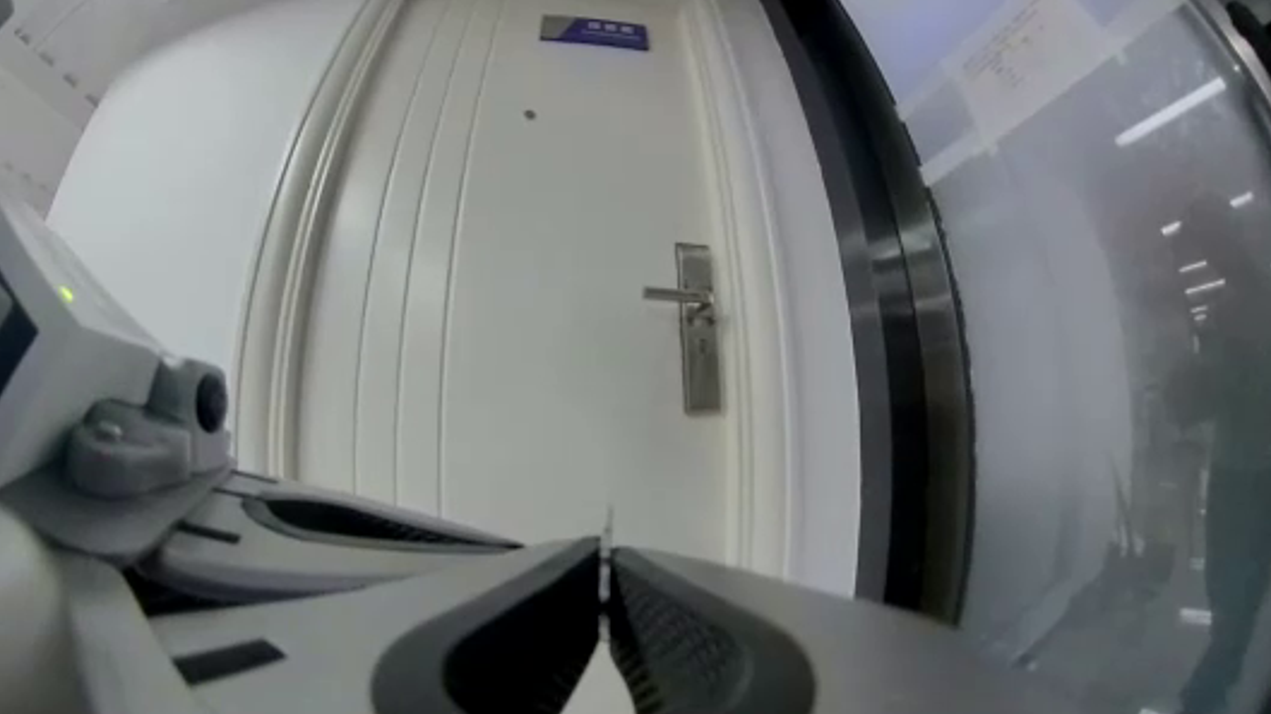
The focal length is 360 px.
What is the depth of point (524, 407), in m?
0.600
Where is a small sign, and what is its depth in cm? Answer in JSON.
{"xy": [592, 34], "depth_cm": 75.0}
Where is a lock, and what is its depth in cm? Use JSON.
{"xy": [695, 332], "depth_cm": 65.5}
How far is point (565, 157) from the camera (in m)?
0.681
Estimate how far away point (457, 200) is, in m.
0.635
